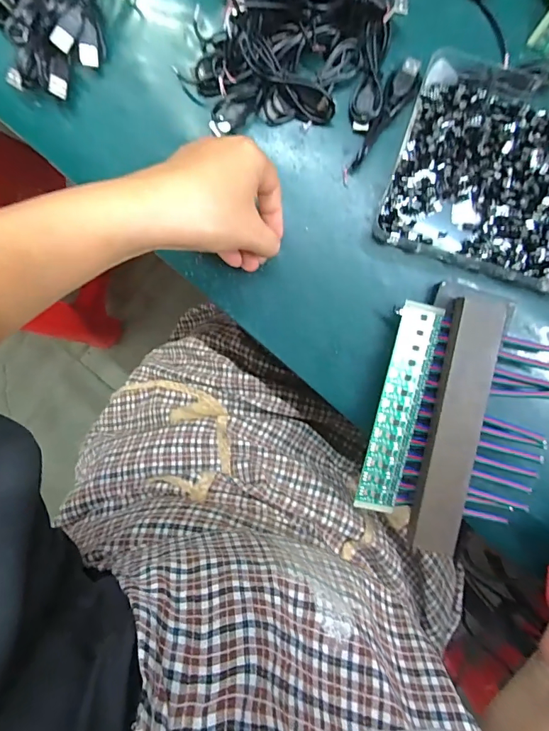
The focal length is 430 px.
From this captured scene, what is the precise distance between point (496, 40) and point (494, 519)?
37.7cm

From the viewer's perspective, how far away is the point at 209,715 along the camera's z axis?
177 mm

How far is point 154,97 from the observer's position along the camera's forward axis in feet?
1.149

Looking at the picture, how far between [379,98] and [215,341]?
262 mm

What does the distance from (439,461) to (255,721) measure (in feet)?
0.665

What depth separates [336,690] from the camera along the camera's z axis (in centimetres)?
22.6

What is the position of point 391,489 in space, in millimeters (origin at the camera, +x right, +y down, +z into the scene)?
(93, 98, 339)

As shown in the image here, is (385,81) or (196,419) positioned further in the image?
(196,419)

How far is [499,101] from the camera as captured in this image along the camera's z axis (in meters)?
0.330

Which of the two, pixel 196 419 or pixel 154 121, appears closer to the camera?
pixel 154 121

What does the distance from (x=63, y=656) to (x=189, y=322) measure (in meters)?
0.405

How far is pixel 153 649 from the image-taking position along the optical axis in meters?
0.189

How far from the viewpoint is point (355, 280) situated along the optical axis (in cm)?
35.1

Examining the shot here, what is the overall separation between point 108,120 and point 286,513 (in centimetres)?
36.2

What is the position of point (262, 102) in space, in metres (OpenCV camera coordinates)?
(-0.010, -0.208, 0.338)

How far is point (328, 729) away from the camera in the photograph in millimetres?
209

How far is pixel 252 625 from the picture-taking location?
21.7cm

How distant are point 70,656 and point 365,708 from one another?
0.153 meters

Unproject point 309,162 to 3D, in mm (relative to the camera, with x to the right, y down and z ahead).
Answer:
(28, -165, 348)

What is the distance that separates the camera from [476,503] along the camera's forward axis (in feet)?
1.186
